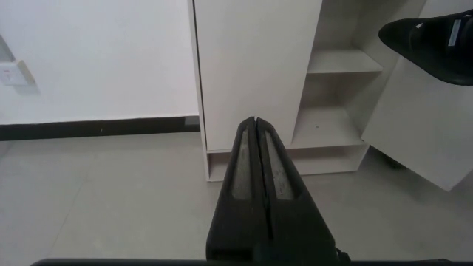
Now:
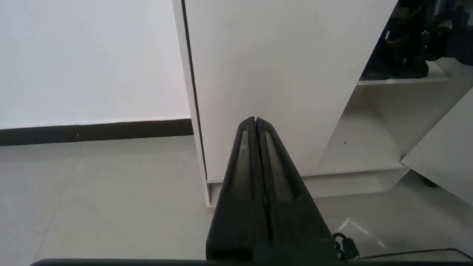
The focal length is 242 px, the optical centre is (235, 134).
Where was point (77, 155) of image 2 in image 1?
[100, 146]
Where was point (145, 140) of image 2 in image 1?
[156, 135]
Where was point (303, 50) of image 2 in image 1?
[268, 45]
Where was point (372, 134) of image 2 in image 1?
[334, 122]
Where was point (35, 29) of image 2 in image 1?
[85, 43]
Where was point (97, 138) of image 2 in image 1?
[117, 132]
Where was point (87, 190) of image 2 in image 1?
[109, 170]
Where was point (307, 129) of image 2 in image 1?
[278, 104]
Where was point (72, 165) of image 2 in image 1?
[96, 152]
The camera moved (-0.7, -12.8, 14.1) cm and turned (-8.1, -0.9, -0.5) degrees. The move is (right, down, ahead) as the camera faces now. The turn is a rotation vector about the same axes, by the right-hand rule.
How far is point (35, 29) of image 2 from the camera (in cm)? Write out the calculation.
Match in image 1: (85, 43)
Lens distortion: small
Corrected for the turn = (85, 43) rotated by (8.1, 0.9, 0.5) degrees = (81, 1)
Shift in x = 81 − 35 = 46 px
Pixels from centre = 81 − 235 = -154 px
Depth = (focal length × move right − pixels from centre × move ahead) ÷ shift = (242 × (-0.7) − (-154) × 14.1) ÷ 46 = (-169.4 − (-2171.4)) ÷ 46 = 2002 ÷ 46 = 43.5 cm
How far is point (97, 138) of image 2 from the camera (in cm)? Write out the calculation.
Match in image 1: (117, 132)
Lens distortion: small
Corrected for the turn = (117, 132) rotated by (8.1, 0.9, 0.5) degrees = (121, 97)
Shift in y = 97 − 138 = -41 px
Pixels from centre = 97 − 134 = -37 px
Depth = (focal length × move down − pixels from centre × move ahead) ÷ shift = (242 × (-12.8) − (-37) × 14.1) ÷ (-41) = (-3097.6 − (-521.7)) ÷ (-41) = -2575.9 ÷ (-41) = 62.8 cm
